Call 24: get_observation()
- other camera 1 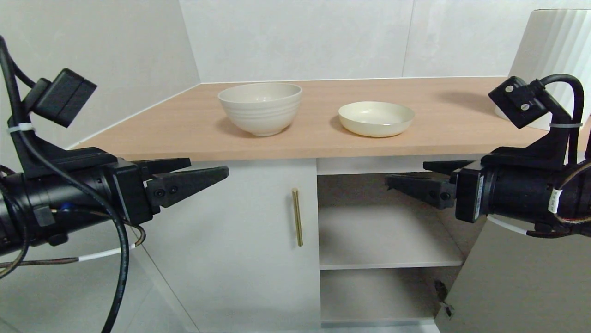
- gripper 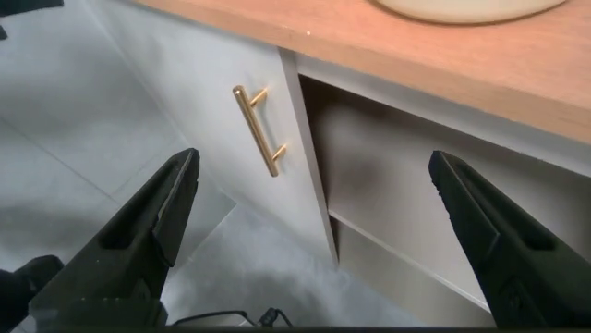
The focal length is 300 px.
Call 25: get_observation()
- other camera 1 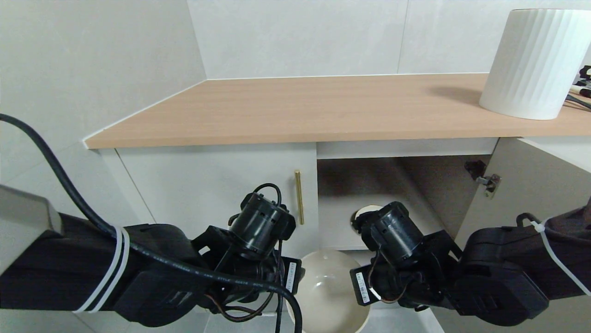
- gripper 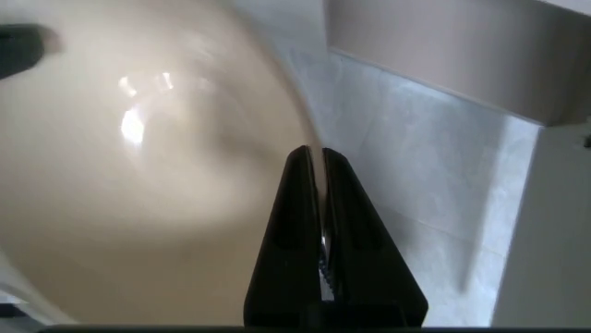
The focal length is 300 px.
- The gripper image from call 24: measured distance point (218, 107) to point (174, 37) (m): 0.111
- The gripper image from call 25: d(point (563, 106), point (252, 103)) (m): 0.553
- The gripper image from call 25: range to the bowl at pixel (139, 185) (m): 0.165
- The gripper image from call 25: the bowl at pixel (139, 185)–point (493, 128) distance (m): 0.658
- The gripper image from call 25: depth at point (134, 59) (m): 0.146
